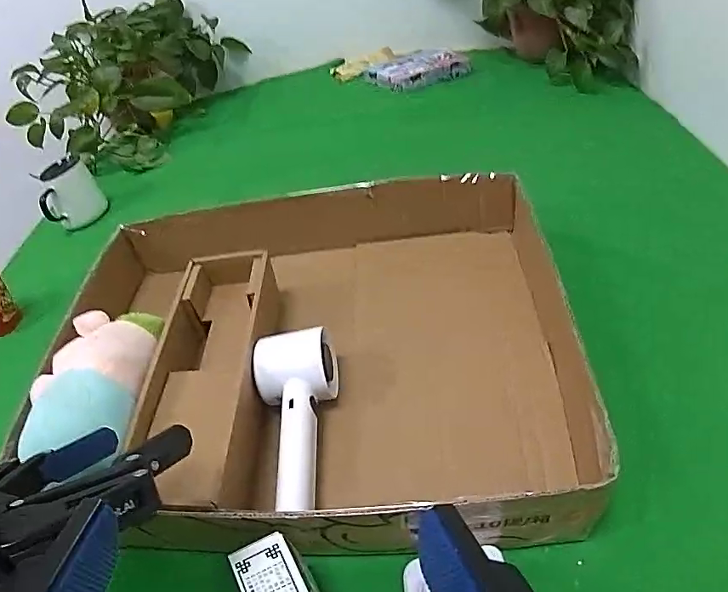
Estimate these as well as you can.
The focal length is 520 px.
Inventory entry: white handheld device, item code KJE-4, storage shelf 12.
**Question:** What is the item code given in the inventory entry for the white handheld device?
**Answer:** The item code is KJE-4.

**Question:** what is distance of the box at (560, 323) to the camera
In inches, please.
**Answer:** Approximately 15.0 in.

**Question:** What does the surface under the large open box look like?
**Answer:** A plain green covering

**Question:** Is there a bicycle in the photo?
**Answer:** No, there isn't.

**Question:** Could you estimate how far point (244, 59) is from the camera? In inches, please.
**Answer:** Depth: 46.6 in.

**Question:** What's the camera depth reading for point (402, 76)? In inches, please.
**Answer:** Close to 37.1 in.

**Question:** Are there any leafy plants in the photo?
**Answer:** Yes, there are.

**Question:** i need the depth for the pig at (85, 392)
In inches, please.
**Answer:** That's 13.2 in.

